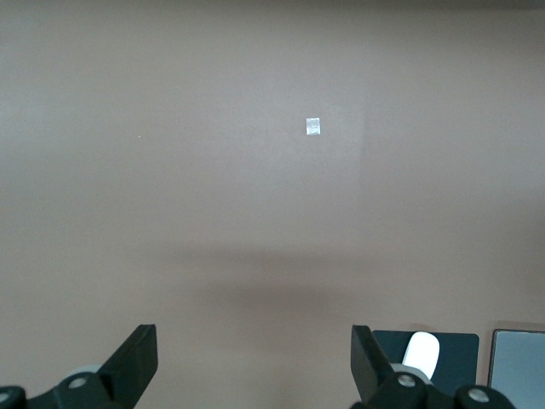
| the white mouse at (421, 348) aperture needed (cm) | 5.9 |
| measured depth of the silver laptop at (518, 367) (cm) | 62.4 |
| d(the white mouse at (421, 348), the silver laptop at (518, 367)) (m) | 0.192 |
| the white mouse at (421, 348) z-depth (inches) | 24.3 |
